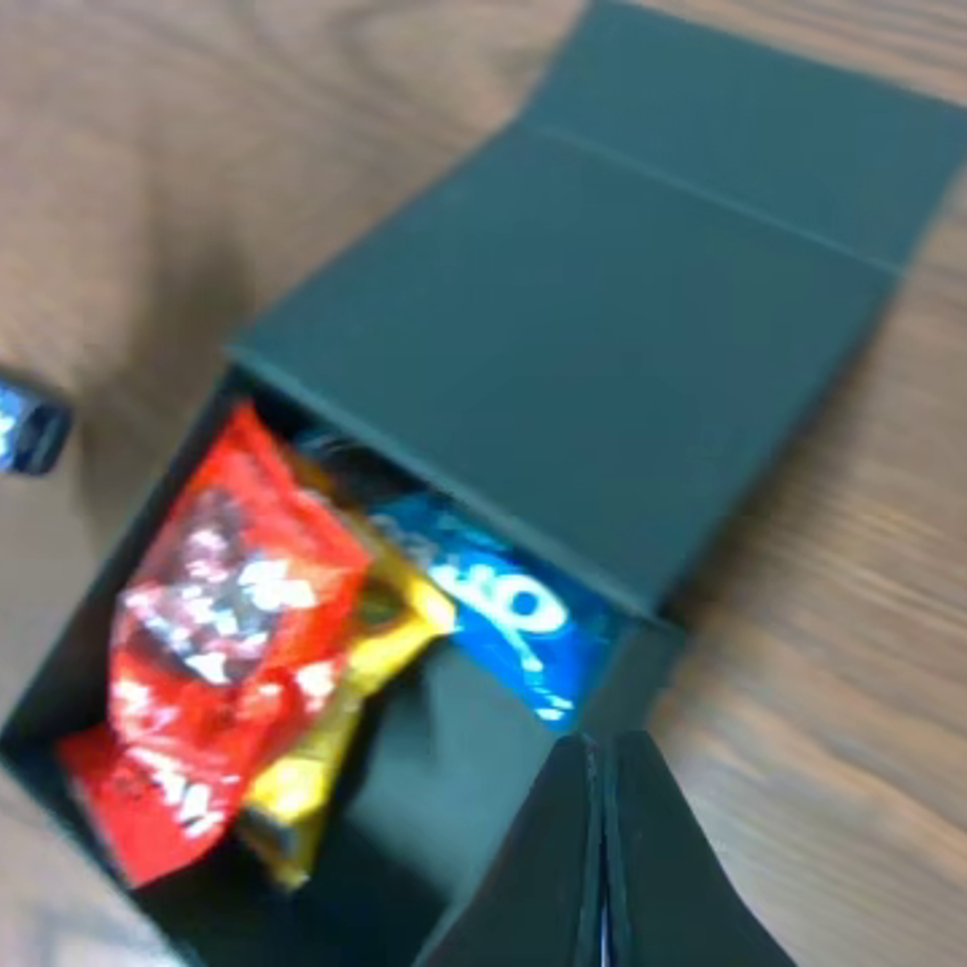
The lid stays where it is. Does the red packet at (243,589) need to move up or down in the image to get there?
Up.
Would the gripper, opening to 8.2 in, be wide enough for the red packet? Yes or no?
Yes.
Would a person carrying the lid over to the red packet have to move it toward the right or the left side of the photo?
Left.
